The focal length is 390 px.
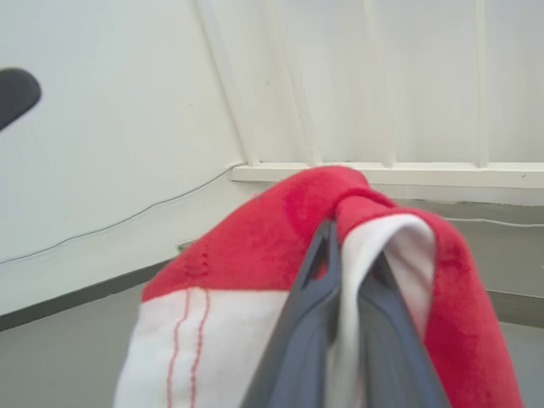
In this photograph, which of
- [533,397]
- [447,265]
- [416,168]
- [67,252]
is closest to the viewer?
[447,265]

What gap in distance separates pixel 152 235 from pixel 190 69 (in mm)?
439

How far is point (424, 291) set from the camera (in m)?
0.086

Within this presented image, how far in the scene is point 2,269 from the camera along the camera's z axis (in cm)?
98.3

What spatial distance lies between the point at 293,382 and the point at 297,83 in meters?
0.838

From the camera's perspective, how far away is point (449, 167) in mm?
718

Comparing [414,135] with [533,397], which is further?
[414,135]

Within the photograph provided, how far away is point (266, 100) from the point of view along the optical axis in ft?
3.257

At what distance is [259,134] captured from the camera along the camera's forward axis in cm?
102.1

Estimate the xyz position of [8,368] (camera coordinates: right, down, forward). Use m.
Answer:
(-0.582, 0.366, 0.928)

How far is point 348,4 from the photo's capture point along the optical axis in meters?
0.903

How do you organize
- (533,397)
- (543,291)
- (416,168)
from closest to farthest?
(533,397) < (543,291) < (416,168)

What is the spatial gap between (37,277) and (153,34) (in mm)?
647

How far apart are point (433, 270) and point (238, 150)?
96.9 centimetres

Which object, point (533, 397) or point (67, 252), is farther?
point (67, 252)

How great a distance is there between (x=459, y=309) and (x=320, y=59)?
39.50 inches

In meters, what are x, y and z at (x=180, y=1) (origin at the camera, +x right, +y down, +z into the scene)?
(-0.196, -0.442, 0.866)

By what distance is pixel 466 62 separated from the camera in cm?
81.2

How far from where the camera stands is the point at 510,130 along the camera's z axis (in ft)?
2.717

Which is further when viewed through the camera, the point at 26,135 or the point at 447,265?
the point at 26,135

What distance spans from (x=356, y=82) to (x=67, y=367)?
943 mm

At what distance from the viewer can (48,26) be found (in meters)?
0.822

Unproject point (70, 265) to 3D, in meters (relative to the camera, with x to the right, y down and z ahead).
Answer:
(-0.494, 0.153, 1.030)
